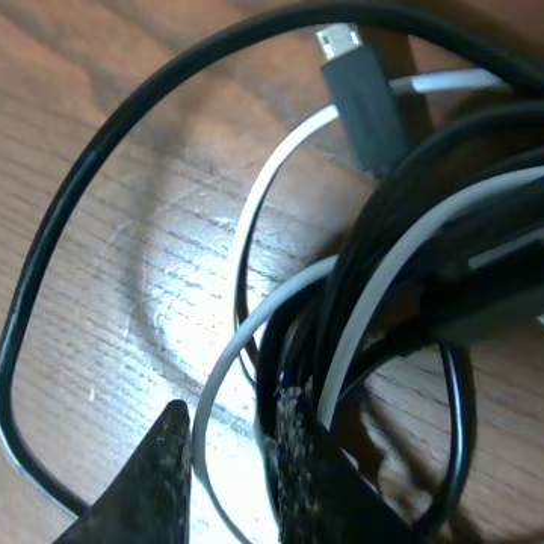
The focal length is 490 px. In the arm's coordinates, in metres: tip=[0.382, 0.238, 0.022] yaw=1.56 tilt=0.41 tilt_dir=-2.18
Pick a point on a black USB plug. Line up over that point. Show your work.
Black USB plug: pixel (355, 73)
Spot straight below the gripper: (259, 392)
Offset right in the image ≈ 0.019 m
Offset up in the image ≈ 0.071 m
Image right, in the arm's axes = (cos(yaw), sin(yaw)) = (cos(1.56), sin(1.56)) = (0.011, 1.000)
Image up, in the arm's axes = (-sin(yaw), cos(yaw)) = (-1.000, 0.011)
Move = offset right × image right + offset up × image up = 0.019 × (0.011, 1.000) + 0.071 × (-1.000, 0.011) = (-0.071, 0.020) m
Target = tip + move = (0.382, 0.238) + (-0.071, 0.020) = (0.311, 0.258) m
Distance to move = √((-0.071)² + 0.020²) = 0.074 m
Lined up before moving (within 0.02 m)? 0.074 ≥ 0.02, so no
